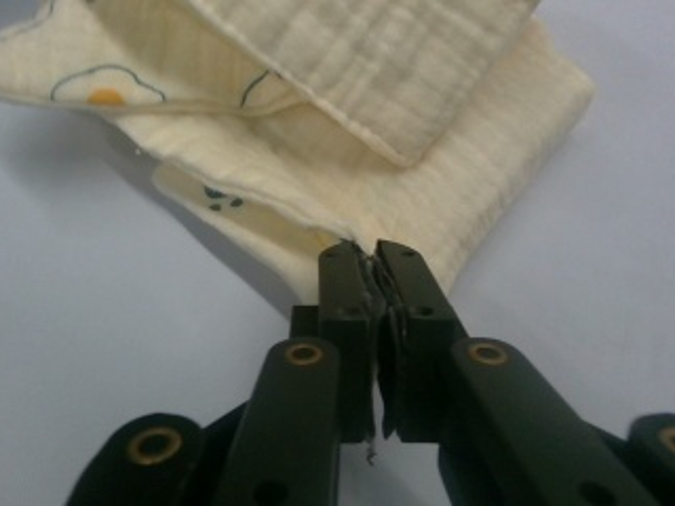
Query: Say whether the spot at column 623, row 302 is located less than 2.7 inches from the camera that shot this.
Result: No.
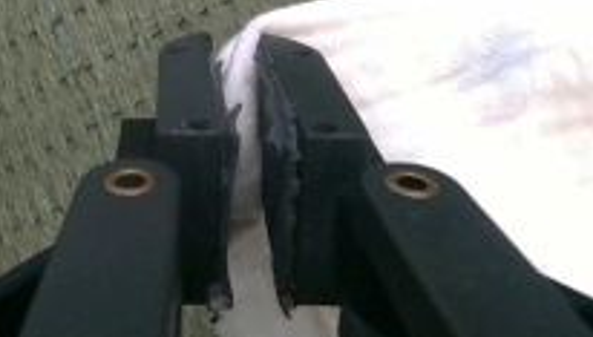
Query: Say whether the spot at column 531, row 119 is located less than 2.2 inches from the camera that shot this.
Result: No.
